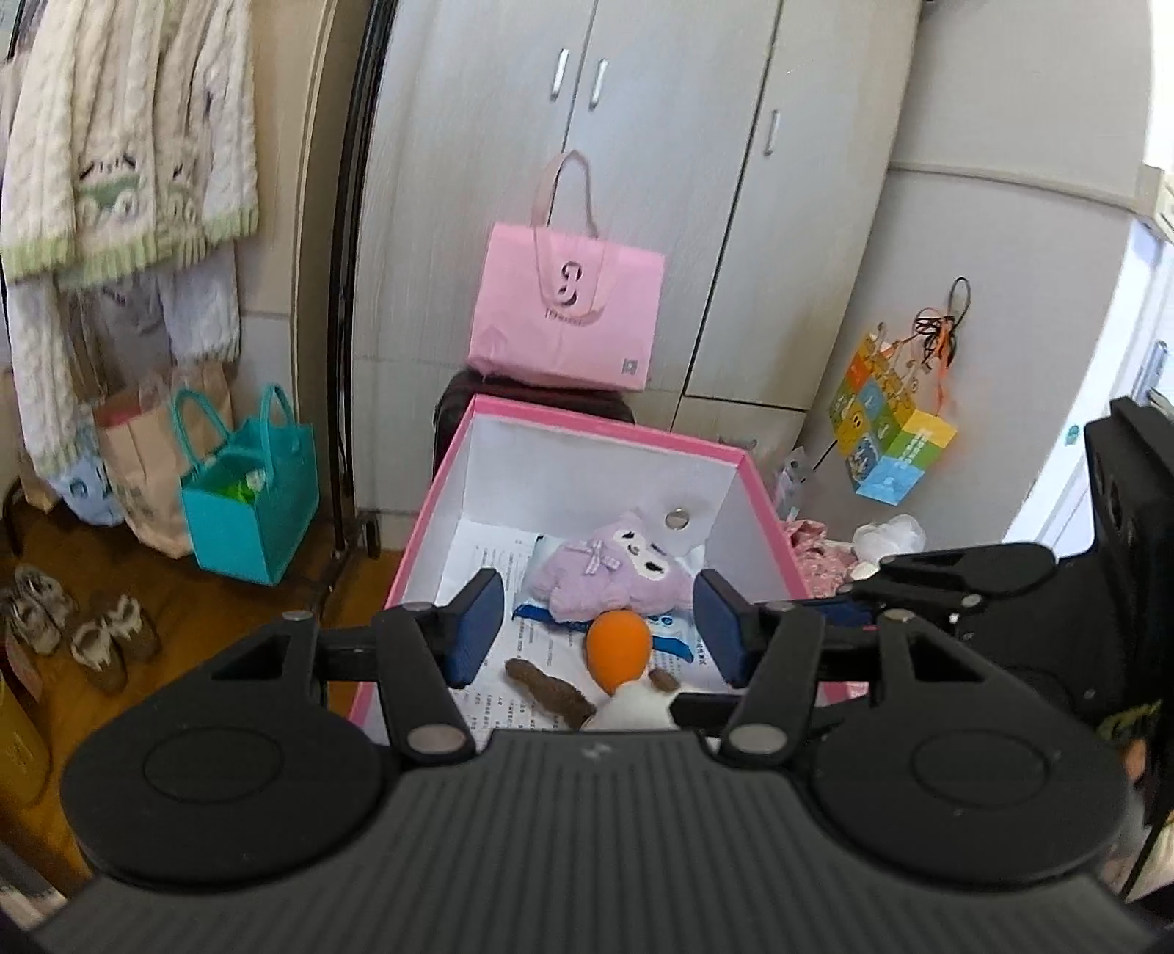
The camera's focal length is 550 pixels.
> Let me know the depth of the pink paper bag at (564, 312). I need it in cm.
93.5 cm
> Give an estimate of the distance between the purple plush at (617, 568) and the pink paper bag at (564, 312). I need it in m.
0.673 m
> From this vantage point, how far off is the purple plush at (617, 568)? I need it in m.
0.346 m
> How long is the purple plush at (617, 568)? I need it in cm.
9.7 cm
